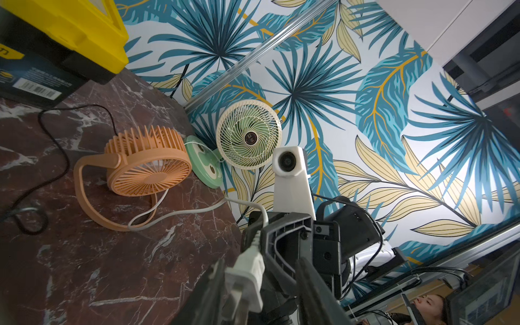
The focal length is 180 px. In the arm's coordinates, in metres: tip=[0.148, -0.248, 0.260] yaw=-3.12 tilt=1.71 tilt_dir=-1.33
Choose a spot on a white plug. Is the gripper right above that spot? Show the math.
White plug: pixel (248, 276)
Spot straight below the gripper: (247, 271)
Error right in the image ≈ 0.001 m
Error up in the image ≈ -0.002 m
Image right, in the arm's axes = (cos(yaw), sin(yaw)) = (cos(-3.12), sin(-3.12)) = (-1.000, -0.022)
Image up, in the arm's axes = (-sin(yaw), cos(yaw)) = (0.022, -1.000)
Move = error right * image right + error up * image up = 0.001 * (-1.000, -0.022) + (-0.002) * (0.022, -1.000) = (-0.001, 0.002) m
Target = tip + move = (0.148, -0.248) + (-0.001, 0.002) = (0.147, -0.246) m
Length of the move = sqrt((-0.001)^2 + 0.002^2) = 0.002 m
Lined up (within 0.02 m)? 0.002 < 0.02, so yes
